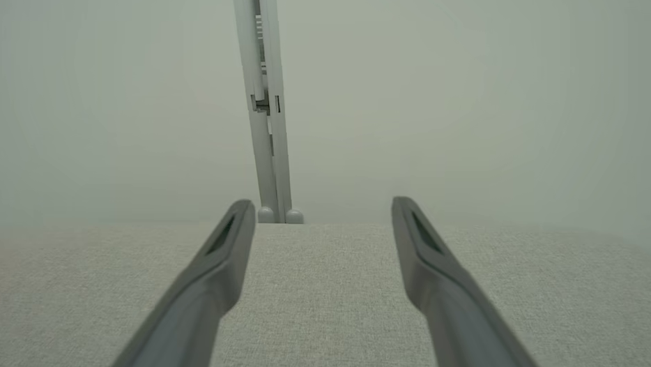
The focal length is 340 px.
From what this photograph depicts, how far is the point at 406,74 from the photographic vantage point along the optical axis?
66.7 centimetres

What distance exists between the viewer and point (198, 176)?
0.790 metres

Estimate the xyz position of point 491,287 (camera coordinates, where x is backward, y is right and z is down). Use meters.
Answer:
(-0.347, 0.165, 0.103)

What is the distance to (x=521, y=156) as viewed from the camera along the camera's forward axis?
71.7 cm

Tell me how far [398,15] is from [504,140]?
1.073ft

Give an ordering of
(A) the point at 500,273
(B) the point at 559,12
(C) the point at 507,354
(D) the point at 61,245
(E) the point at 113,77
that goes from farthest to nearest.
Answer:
(E) the point at 113,77
(B) the point at 559,12
(D) the point at 61,245
(A) the point at 500,273
(C) the point at 507,354

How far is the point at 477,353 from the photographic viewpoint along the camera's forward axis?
0.210ft

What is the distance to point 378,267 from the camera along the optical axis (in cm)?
37.9

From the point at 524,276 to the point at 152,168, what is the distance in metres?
0.757

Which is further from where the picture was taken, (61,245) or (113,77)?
(113,77)

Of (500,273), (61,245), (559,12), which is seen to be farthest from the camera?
(559,12)

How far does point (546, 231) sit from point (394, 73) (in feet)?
1.239

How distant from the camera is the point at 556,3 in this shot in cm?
60.6

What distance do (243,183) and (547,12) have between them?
2.237ft

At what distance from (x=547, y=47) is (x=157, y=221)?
36.21 inches

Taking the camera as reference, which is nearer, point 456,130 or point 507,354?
point 507,354

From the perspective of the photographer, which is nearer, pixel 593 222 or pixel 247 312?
pixel 247 312

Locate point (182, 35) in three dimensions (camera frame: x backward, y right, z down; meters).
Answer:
(-0.671, -0.287, -0.296)

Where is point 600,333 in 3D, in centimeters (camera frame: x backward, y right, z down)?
(-29.6, 23.4, 12.8)

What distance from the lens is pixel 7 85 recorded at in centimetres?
72.7

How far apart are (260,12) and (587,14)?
23.24 inches

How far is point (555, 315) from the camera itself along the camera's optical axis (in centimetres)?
31.5

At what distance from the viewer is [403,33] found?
2.094 feet
